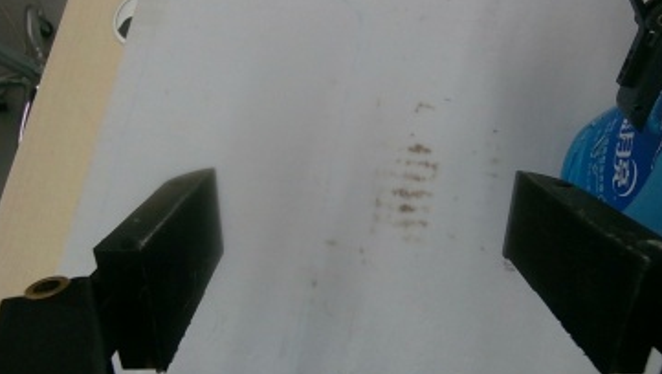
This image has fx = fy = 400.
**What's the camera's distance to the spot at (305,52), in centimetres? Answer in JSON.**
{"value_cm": 32}

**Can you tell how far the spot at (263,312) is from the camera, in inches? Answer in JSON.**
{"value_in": 11}

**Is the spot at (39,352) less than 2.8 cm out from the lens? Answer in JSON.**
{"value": false}

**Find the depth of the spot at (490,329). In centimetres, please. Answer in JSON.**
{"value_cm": 27}

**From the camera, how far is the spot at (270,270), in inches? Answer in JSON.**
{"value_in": 12}

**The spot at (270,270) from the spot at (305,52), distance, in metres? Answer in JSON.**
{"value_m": 0.17}

